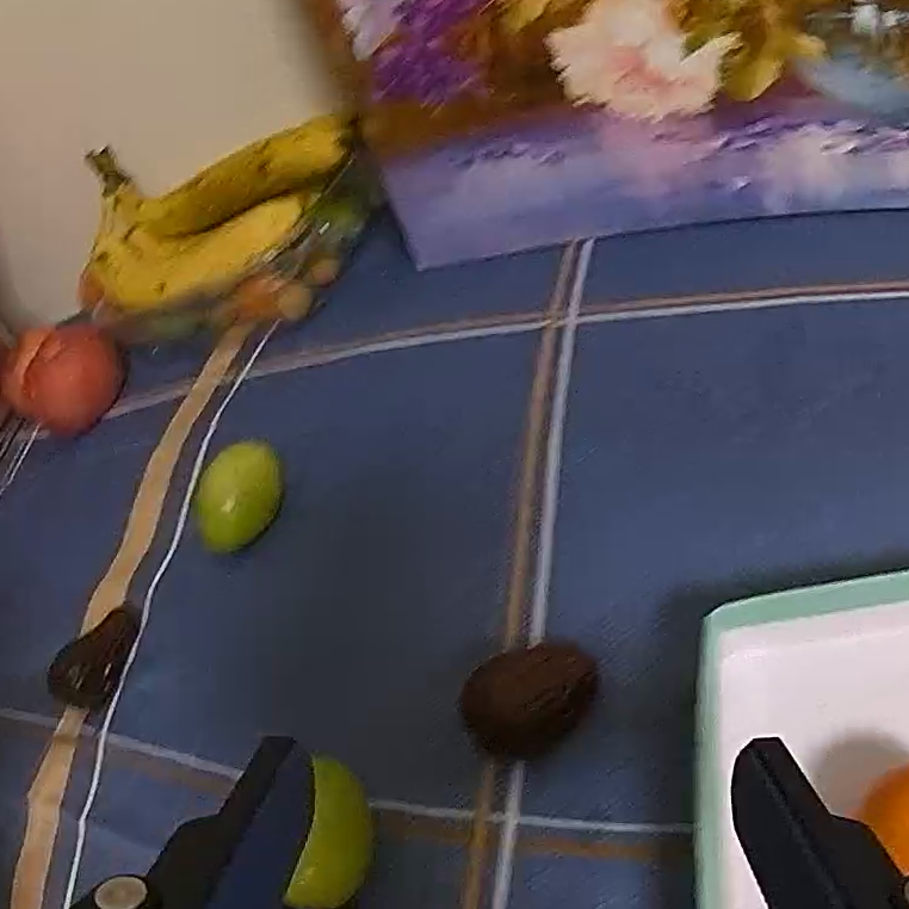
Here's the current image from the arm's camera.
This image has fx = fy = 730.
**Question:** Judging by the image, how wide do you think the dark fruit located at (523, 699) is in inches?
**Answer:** 1.7in.

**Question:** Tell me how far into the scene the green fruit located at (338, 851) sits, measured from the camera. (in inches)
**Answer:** 8.0in.

